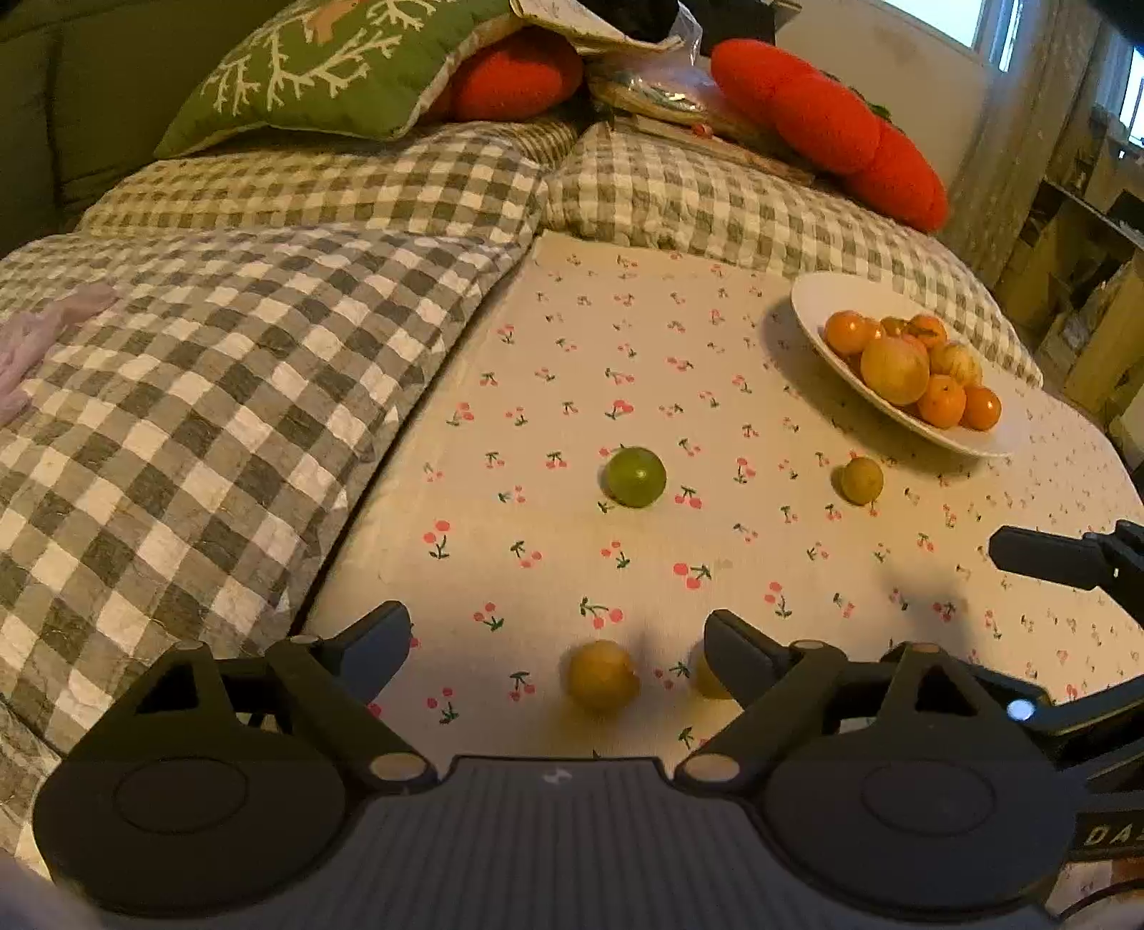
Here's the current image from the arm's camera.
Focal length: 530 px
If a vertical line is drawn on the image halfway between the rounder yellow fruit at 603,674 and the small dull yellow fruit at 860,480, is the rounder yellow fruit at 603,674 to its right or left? Left
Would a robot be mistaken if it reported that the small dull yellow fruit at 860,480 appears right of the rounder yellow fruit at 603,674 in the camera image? No
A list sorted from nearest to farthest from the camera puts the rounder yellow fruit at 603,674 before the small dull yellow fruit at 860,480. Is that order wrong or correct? Correct
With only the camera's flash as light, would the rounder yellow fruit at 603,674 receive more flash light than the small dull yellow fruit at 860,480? Yes
